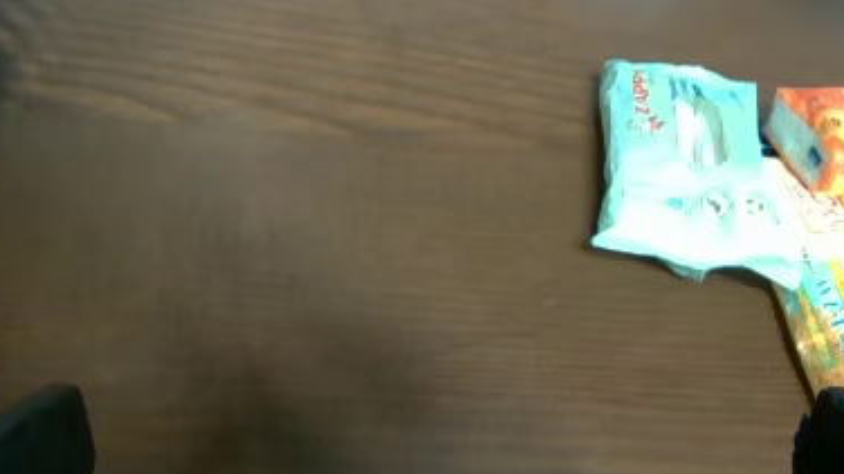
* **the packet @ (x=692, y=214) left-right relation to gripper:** Right
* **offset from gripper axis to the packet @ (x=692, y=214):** 102mm right / 71mm down
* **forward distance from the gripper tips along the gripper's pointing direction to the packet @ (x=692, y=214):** 185mm
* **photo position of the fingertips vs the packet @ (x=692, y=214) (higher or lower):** Lower
